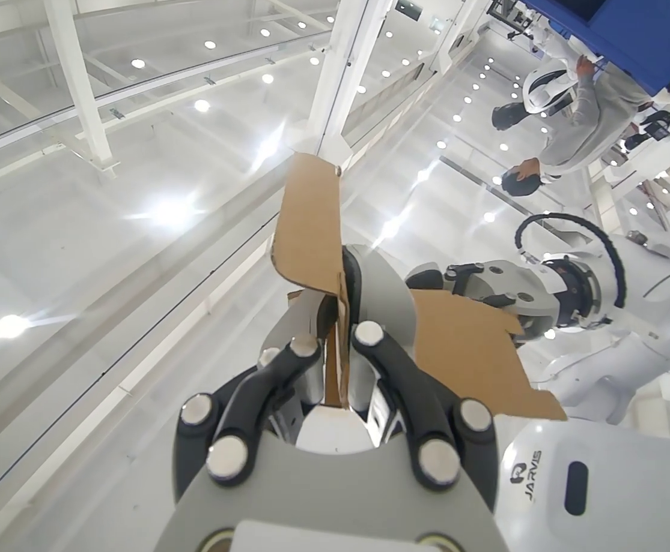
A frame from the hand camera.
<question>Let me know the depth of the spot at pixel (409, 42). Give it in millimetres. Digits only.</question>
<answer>6703</answer>
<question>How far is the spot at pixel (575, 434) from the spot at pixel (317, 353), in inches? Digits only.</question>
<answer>20.8</answer>
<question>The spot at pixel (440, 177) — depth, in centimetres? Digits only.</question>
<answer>609.2</answer>
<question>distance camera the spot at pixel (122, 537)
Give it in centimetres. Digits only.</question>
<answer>296.3</answer>
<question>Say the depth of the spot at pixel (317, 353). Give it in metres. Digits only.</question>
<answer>0.087</answer>
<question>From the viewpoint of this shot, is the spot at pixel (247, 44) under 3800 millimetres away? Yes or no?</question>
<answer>No.</answer>
